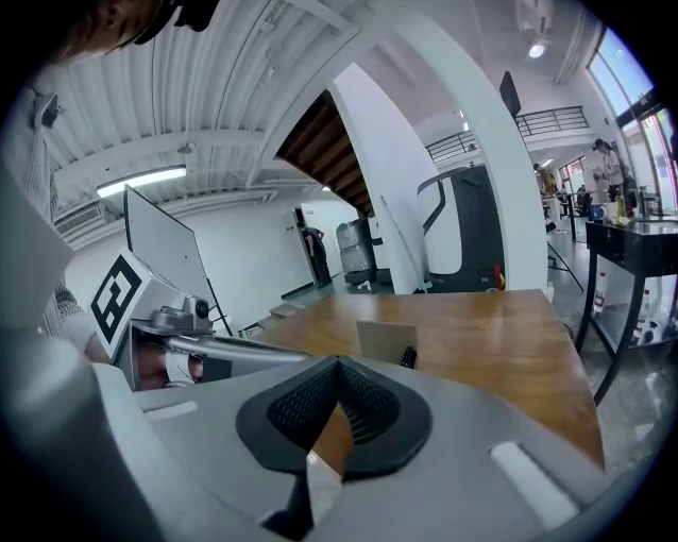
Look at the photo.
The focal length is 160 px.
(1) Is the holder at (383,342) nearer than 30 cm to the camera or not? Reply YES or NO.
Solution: YES
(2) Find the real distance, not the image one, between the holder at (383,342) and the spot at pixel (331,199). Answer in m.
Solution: 4.700 m
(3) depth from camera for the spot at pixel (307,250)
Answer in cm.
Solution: 384.7 cm
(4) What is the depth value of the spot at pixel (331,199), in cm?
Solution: 436.2 cm
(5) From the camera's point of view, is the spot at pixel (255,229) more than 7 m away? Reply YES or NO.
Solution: NO
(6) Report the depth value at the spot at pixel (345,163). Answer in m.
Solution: 2.173 m
